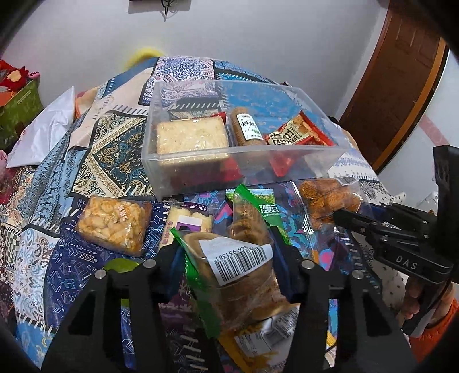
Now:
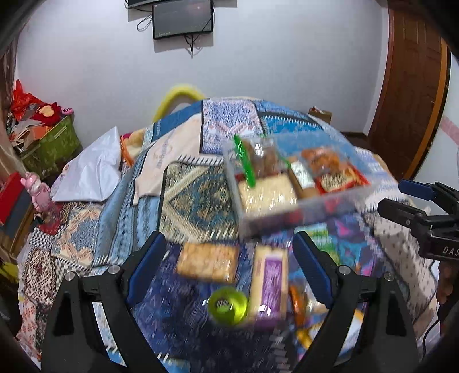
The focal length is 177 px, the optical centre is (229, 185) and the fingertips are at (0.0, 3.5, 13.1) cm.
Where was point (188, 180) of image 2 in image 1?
[119, 131]
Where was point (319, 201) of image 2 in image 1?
[259, 151]
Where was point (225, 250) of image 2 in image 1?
[128, 207]
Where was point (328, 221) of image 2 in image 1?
[275, 186]
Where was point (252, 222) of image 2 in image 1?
[162, 169]
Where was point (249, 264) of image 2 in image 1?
[163, 229]
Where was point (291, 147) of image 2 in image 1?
[243, 103]
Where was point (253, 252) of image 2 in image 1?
[168, 213]
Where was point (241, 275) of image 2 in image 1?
[150, 243]
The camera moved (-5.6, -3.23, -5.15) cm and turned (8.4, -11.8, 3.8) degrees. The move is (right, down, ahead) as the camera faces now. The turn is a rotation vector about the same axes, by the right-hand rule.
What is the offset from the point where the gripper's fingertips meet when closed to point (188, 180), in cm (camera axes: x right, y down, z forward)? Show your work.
In image 1: (119, 131)
Lens distortion: too large to triangulate
Estimated depth ~ 35.1 cm
Right of the camera ~ -8.5 cm
Down from the camera ~ -0.9 cm
From the fingertips = (right, down, depth) - fingertips = (-8.5, -0.9, 35.1) - (0.0, 3.5, 13.1) = (-8.5, -4.4, 22.0) cm
Between the fingers? no
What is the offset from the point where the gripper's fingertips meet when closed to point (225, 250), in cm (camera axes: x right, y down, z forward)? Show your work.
In image 1: (128, 207)
Lens distortion: too large to triangulate
Estimated depth ~ 21.4 cm
Right of the camera ~ -0.6 cm
Down from the camera ~ 8.2 cm
From the fingertips = (right, down, depth) - fingertips = (-0.6, 8.2, 21.4) - (0.0, 3.5, 13.1) = (-0.6, 4.7, 8.3) cm
Between the fingers? no
